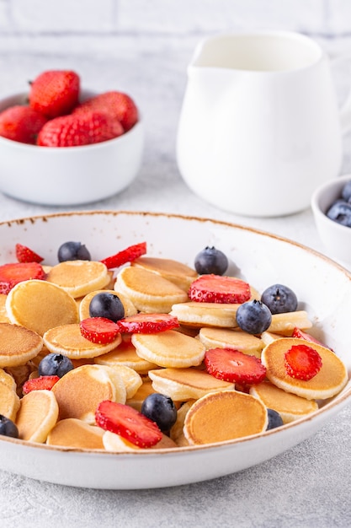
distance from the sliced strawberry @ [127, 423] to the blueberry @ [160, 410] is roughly 2.2 centimetres
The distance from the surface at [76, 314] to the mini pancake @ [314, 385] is 12.6 centimetres.
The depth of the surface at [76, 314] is 57.2 centimetres.
